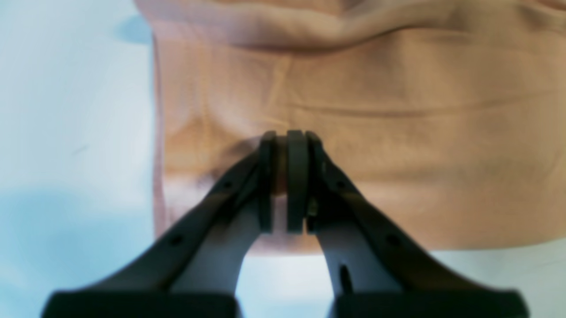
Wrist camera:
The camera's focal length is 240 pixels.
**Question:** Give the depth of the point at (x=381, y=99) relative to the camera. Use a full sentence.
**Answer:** The estimated depth of the point at (x=381, y=99) from the camera is 13.4 centimetres.

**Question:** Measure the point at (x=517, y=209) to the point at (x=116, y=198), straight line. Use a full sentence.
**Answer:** The direct distance between the point at (x=517, y=209) and the point at (x=116, y=198) works out to 21.6 centimetres.

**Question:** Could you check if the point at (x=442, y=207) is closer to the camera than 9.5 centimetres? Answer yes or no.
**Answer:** no

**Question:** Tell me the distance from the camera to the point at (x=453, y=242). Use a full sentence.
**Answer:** The scene depth at the point at (x=453, y=242) is 13.2 centimetres.

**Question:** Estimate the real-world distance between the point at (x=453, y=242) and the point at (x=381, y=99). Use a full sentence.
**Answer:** The point at (x=453, y=242) and the point at (x=381, y=99) sit about 8.9 centimetres from each other.

